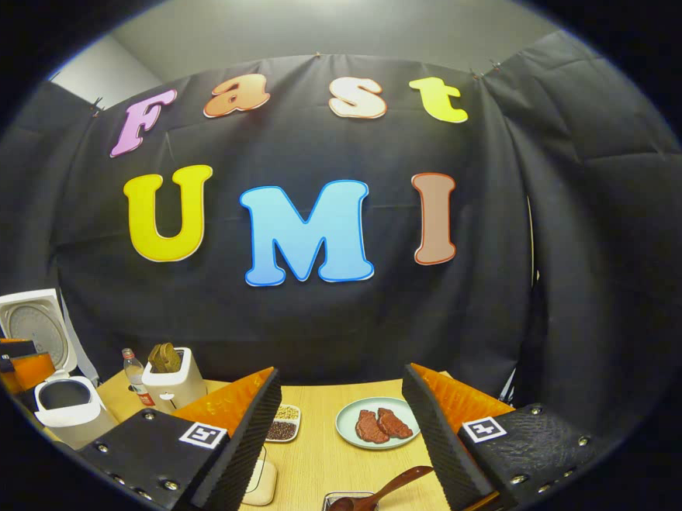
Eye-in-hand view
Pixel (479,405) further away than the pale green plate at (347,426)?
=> No
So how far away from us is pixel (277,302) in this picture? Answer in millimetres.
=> 659 millimetres
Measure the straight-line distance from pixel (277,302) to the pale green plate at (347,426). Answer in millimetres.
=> 414 millimetres
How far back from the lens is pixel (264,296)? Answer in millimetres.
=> 654 millimetres
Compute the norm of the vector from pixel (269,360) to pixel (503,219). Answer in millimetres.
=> 879 millimetres
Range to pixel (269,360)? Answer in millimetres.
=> 658 millimetres
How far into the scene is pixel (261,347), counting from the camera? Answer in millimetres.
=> 654 millimetres
